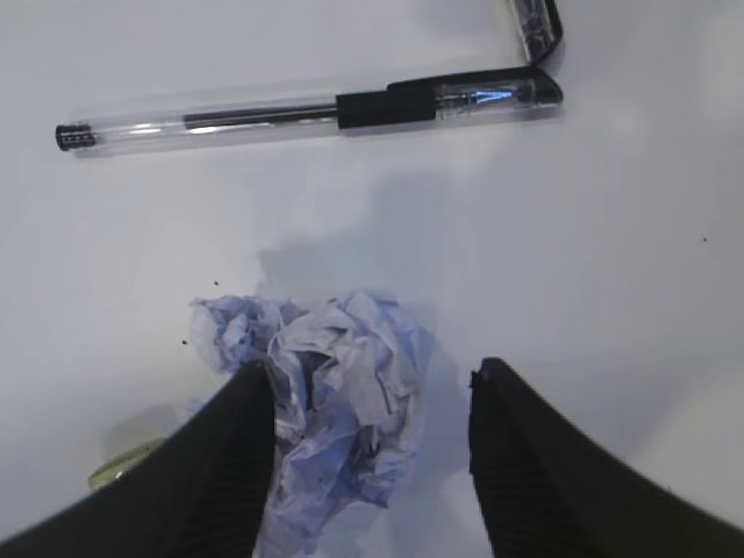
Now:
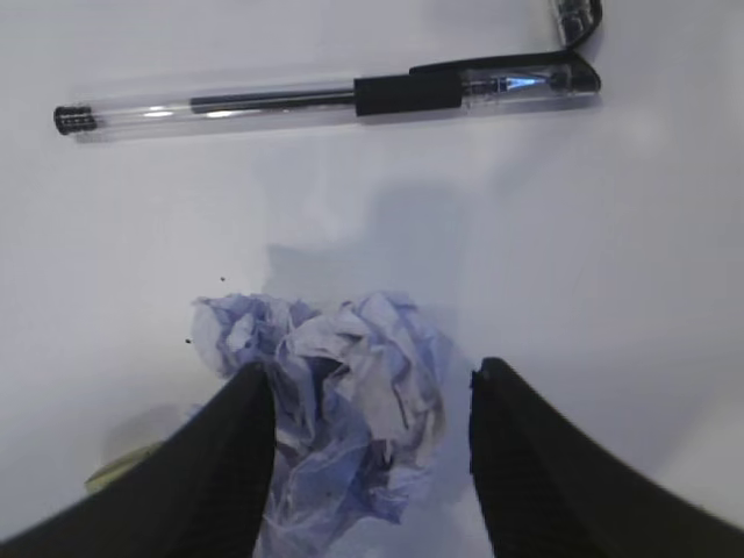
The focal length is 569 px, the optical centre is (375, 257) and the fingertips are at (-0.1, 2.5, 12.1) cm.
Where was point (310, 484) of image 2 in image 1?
[302, 470]
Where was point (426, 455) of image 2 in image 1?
[408, 438]
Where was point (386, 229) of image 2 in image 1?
[368, 232]
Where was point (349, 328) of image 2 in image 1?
[335, 322]
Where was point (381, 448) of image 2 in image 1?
[368, 435]
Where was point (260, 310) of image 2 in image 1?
[253, 311]
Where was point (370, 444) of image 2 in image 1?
[358, 432]
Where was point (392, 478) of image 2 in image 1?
[378, 463]
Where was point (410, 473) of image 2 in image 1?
[395, 457]
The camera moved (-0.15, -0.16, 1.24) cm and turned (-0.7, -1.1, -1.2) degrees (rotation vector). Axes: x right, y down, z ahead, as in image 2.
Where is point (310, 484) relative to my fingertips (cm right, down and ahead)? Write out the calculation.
In image 1: (302, 470)
Lens distortion: small
Without the rotation = (302, 470) rotated by (0.7, 1.1, 1.2) degrees = (309, 460)
Parallax in y = 460 - 484 = -24 px
Pixels from centre = 460 - 257 = 203 px
Depth = (focal length * move down - pixels from centre * move ahead) / parallax = (569 * (-0.16) - 203 * 1.24) / (-24) = (-91.04 - 251.72) / (-24) = -342.76 / (-24) = 14.3 cm
Right of the camera = (x - centre x) * depth / focal length = (310 - 375) * 14.3 / 569 = -1.6 cm
Down from the camera = (y - centre y) * depth / focal length = (484 - 257) * 14.3 / 569 = 5.7 cm
From the fingertips = (right, down, depth) - fingertips = (-1.6, 5.7, 14.3) - (-0.1, 2.5, 12.1) = (-1.5, 3.2, 2.2) cm
Is that point where the fingertips would close? no
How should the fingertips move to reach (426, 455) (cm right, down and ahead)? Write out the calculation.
In image 1: (408, 438)
Lens distortion: small
Without the rotation = (408, 438) rotated by (0.7, 1.1, 1.2) degrees = (415, 431)
Parallax in y = 431 - 455 = -24 px
Pixels from centre = 431 - 257 = 174 px
Depth = (focal length * move down - pixels from centre * move ahead) / parallax = (569 * (-0.16) - 174 * 1.24) / (-24) = (-91.04 - 215.76) / (-24) = -306.8 / (-24) = 12.8 cm
Right of the camera = (x - centre x) * depth / focal length = (426 - 375) * 12.8 / 569 = 1.1 cm
Down from the camera = (y - centre y) * depth / focal length = (455 - 257) * 12.8 / 569 = 4.5 cm
From the fingertips = (right, down, depth) - fingertips = (1.1, 4.5, 12.8) - (-0.1, 2.5, 12.1) = (1.2, 2.0, 0.7) cm
Is that point where the fingertips would close? no
